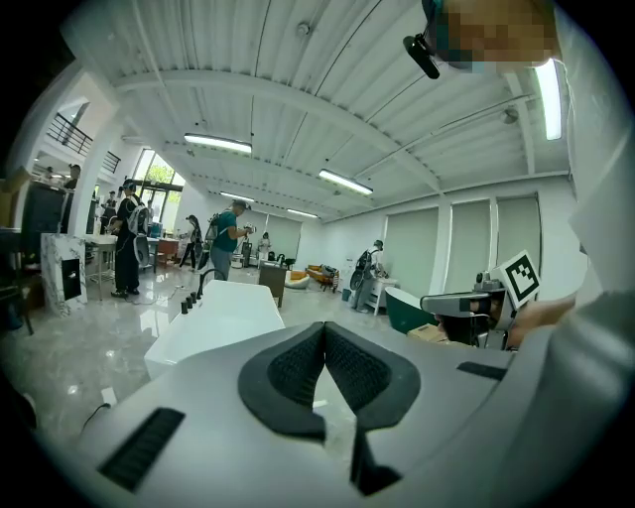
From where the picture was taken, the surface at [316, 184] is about 3.27 metres away.
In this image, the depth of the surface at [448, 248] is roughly 2.34 metres.
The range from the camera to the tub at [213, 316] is 0.90 metres.
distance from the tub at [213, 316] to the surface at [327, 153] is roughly 2.80 metres
